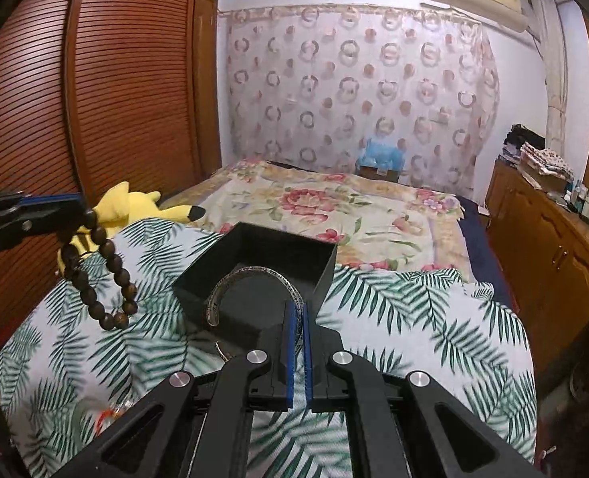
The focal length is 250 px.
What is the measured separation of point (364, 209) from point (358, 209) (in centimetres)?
3.0

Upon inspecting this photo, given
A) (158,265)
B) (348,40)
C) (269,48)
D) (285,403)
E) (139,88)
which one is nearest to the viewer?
(285,403)

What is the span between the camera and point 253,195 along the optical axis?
3.930 feet

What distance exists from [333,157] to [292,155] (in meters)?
0.376

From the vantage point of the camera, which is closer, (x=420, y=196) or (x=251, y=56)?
(x=420, y=196)

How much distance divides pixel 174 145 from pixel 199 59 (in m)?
0.533

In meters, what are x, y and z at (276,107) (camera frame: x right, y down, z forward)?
(-0.161, -1.148, 1.922)

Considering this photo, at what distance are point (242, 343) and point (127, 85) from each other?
1.132m

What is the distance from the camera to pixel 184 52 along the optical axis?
3.045 feet

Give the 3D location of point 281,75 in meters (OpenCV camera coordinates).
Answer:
(-0.112, -1.380, 1.751)

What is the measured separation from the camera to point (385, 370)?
196 mm

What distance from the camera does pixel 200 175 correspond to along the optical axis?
1.382m

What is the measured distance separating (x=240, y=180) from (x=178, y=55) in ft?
2.641

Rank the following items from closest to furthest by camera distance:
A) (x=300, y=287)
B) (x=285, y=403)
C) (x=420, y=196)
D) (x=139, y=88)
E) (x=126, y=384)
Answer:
(x=285, y=403) → (x=126, y=384) → (x=300, y=287) → (x=139, y=88) → (x=420, y=196)

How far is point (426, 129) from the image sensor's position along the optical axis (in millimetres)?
1601

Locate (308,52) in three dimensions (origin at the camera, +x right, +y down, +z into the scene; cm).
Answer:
(10.3, -151.9, 157.6)

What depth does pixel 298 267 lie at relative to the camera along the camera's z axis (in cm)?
29.2

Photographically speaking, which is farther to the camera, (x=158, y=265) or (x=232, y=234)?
(x=158, y=265)

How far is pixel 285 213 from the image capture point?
1036 millimetres

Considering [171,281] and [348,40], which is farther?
[348,40]

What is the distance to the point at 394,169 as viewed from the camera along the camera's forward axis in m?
1.775

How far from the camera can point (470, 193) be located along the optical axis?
65.82 inches

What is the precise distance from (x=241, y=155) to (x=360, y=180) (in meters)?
1.411
